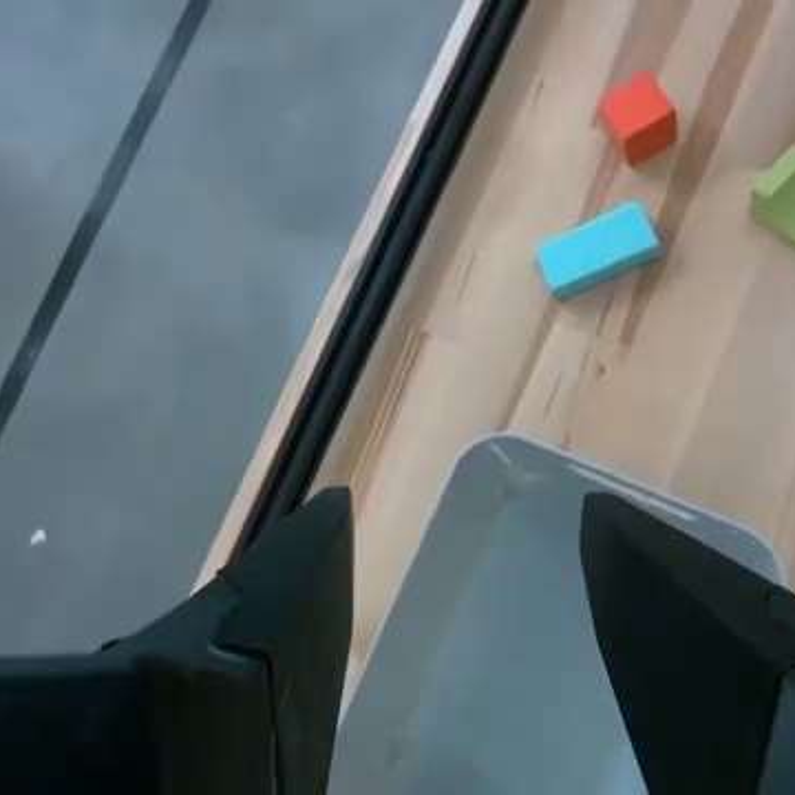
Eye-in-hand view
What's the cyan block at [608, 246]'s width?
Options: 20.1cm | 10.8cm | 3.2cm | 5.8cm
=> 3.2cm
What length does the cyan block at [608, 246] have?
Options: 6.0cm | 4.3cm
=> 6.0cm
